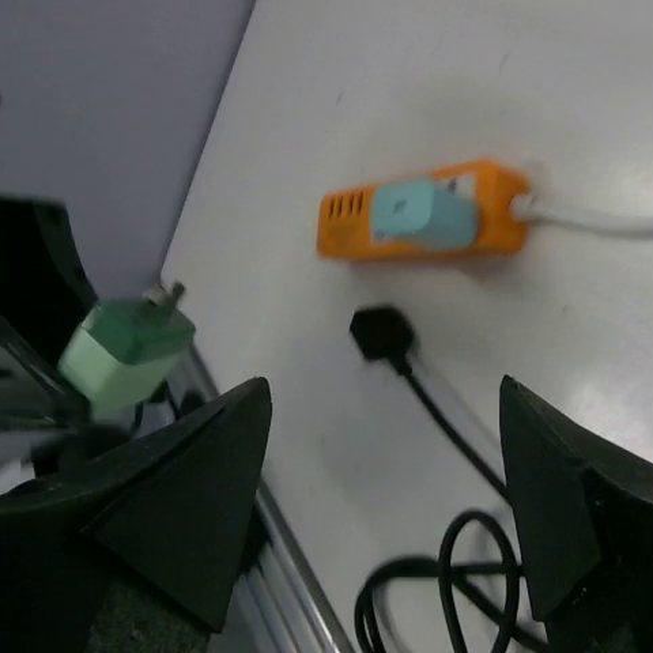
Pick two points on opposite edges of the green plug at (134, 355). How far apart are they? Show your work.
True span ≈ 4.6 cm
Edge pixels: (106, 299), (153, 393)
Span in the image = √((153 - 106)² + (393 - 299)²) = 105 px
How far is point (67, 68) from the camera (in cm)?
51.8
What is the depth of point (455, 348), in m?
0.336
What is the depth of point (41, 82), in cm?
51.1
